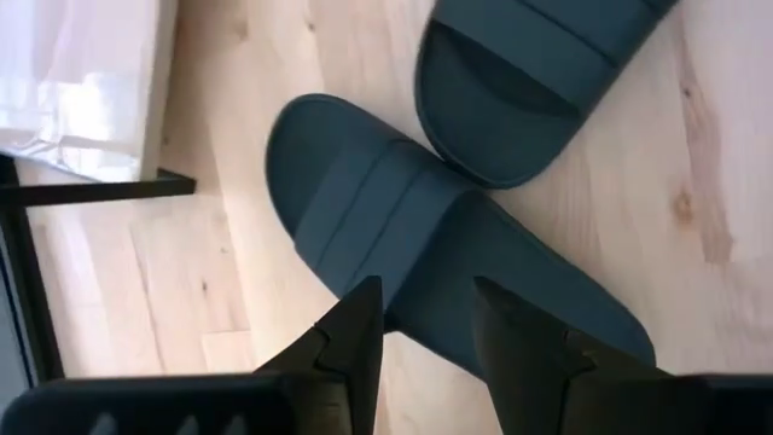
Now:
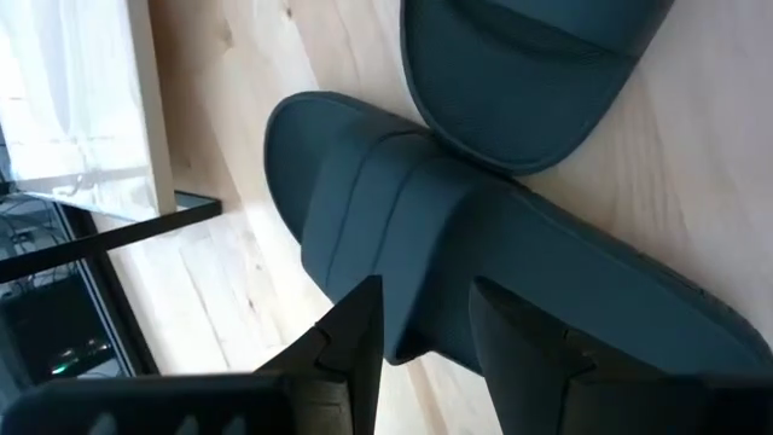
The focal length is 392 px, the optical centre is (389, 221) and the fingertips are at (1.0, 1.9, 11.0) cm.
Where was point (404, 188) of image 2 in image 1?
[409, 188]
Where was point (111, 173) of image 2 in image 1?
[87, 130]
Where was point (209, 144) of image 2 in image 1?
[196, 123]
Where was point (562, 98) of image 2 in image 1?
[532, 137]
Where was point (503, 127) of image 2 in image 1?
[488, 150]
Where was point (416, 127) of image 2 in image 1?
[411, 140]
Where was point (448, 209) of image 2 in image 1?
[442, 211]
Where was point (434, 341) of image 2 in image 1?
[403, 324]
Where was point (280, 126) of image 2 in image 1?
[292, 120]
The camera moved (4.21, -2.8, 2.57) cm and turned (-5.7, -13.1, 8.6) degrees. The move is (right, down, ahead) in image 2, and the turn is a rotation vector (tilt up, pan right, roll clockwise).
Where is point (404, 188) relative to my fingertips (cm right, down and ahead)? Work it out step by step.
In image 1: (409, 188)
Lens distortion: small
Without the rotation = (409, 188) rotated by (5.7, 13.1, -8.6) degrees = (494, 136)
Disparity in x = 494 - 404 = 90 px
Pixels from centre = 494 - 389 = 105 px
Depth = (focal length · move right - pixels from centre · move ahead) / disparity = (392 · 4.21 - 105 · 2.57) / 90 = (1650.32 - 269.85) / 90 = 1380.47 / 90 = 15.3 cm
Right of the camera = (x - centre x) · depth / focal length = (404 - 389) · 15.3 / 392 = 0.6 cm
Down from the camera = (y - centre y) · depth / focal length = (188 - 221) · 15.3 / 392 = -1.3 cm
From the fingertips = (right, down, depth) - fingertips = (0.6, -1.3, 15.3) - (1.0, 1.9, 11.0) = (-0.4, -3.2, 4.3) cm
Would closing now pinch that exact spot? no
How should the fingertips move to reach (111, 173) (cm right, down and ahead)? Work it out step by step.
In image 1: (87, 130)
Lens distortion: small
Without the rotation = (87, 130) rotated by (5.7, 13.1, -8.6) degrees = (194, 138)
Disparity in x = 194 - 111 = 83 px
Pixels from centre = 194 - 389 = -195 px
Depth = (focal length · move right - pixels from centre · move ahead) / disparity = (392 · 4.21 - (-195) · 2.57) / 83 = (1650.32 - (-501.15)) / 83 = 2151.47 / 83 = 25.9 cm
Right of the camera ≈ -18.6 cm
Down from the camera ≈ -3.2 cm
From the fingertips = (right, down, depth) - fingertips = (-18.6, -3.2, 25.9) - (1.0, 1.9, 11.0) = (-19.6, -5.1, 14.9) cm
Would closing now pinch that exact spot? no
